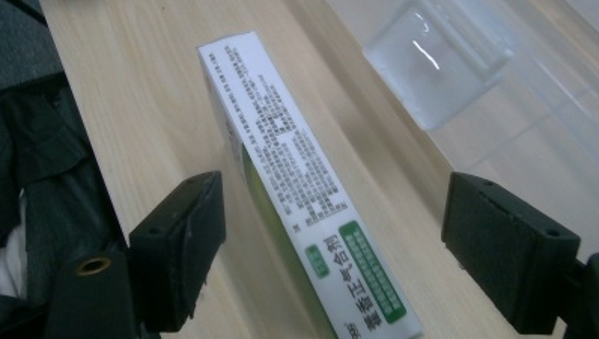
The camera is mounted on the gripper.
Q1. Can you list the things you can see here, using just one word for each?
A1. Carton, table, gripper, container, fabric

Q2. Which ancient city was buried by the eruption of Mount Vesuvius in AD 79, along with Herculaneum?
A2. Pompeii

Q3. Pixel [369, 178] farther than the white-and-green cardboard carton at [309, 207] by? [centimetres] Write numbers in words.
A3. eleven centimetres

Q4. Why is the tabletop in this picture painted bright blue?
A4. The tabletop isn't blue; it has a pale wood-grain look.

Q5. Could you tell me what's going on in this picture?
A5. A long printed carton lies on a light wood-grain surface between two dark gripper fingers, with a clear plastic container at the upper right and dark fabric at the left.

